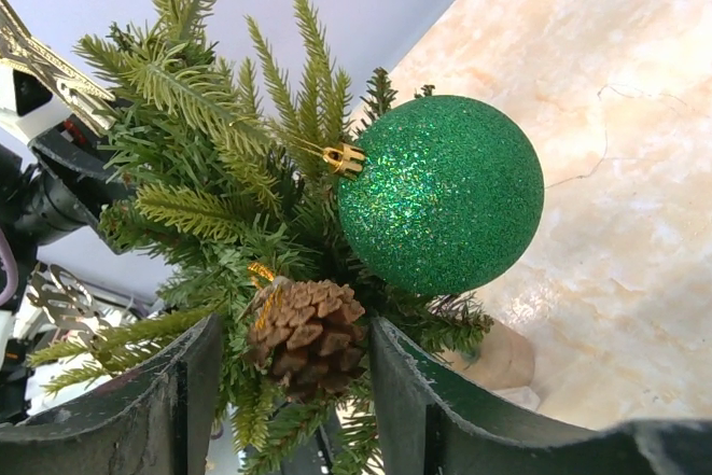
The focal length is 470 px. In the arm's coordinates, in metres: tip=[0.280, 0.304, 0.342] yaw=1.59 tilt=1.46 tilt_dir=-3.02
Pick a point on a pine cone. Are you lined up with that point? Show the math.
Pine cone: at (305, 334)
Where the gripper would land if lowered straight down: (303, 329)
Gap right in the image ≈ 0.000 m
Gap up in the image ≈ -0.002 m
Image right, in the arm's axes = (cos(yaw), sin(yaw)) = (cos(1.59), sin(1.59)) = (-0.019, 1.000)
Image up, in the arm's axes = (-sin(yaw), cos(yaw)) = (-1.000, -0.019)
Move = gap right × image right + gap up × image up = 0.000 × (-0.019, 1.000) + (-0.002) × (-1.000, -0.019) = (0.002, 0.000) m
New position = tip + move = (0.280, 0.304) + (0.002, 0.000) = (0.282, 0.304) m
Distance to move = √(0.002² + 0.000²) = 0.002 m
Lined up (within 0.02 m)? 0.002 < 0.02, so yes
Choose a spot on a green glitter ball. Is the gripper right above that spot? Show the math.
Green glitter ball: at (442, 204)
Where the gripper would land if lowered straight down: (303, 329)
Gap right in the image ≈ 0.048 m
Gap up in the image ≈ 0.035 m
Image right, in the arm's axes = (cos(yaw), sin(yaw)) = (cos(1.59), sin(1.59)) = (-0.019, 1.000)
Image up, in the arm's axes = (-sin(yaw), cos(yaw)) = (-1.000, -0.019)
Move = gap right × image right + gap up × image up = 0.048 × (-0.019, 1.000) + 0.035 × (-1.000, -0.019) = (-0.036, 0.047) m
New position = tip + move = (0.280, 0.304) + (-0.036, 0.047) = (0.244, 0.351) m
Distance to move = √((-0.036)² + 0.047²) = 0.059 m
Lined up (within 0.02 m)? 0.059 ≥ 0.02, so no
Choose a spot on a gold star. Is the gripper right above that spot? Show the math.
Gold star: at (16, 49)
Where the gripper would land if lowered straight down: (303, 329)
Gap right in the image ≈ -0.068 m
Gap up in the image ≈ 0.109 m
Image right, in the arm's axes = (cos(yaw), sin(yaw)) = (cos(1.59), sin(1.59)) = (-0.019, 1.000)
Image up, in the arm's axes = (-sin(yaw), cos(yaw)) = (-1.000, -0.019)
Move = gap right × image right + gap up × image up = -0.068 × (-0.019, 1.000) + 0.109 × (-1.000, -0.019) = (-0.108, -0.070) m
New position = tip + move = (0.280, 0.304) + (-0.108, -0.070) = (0.172, 0.234) m
Distance to move = √((-0.108)² + (-0.070)²) = 0.129 m
Lined up (within 0.02 m)? 0.129 ≥ 0.02, so no
